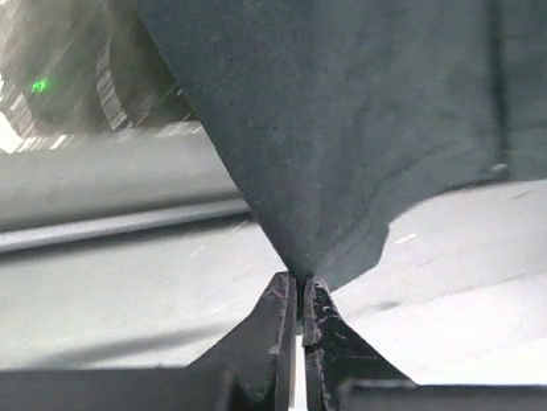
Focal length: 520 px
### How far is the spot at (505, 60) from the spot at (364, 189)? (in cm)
7.2

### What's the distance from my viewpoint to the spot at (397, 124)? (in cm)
19.0

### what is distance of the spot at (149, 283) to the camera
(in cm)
21.4

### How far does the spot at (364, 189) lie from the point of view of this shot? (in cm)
19.5

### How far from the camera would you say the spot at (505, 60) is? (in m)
0.190

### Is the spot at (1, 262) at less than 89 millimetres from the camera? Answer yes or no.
No

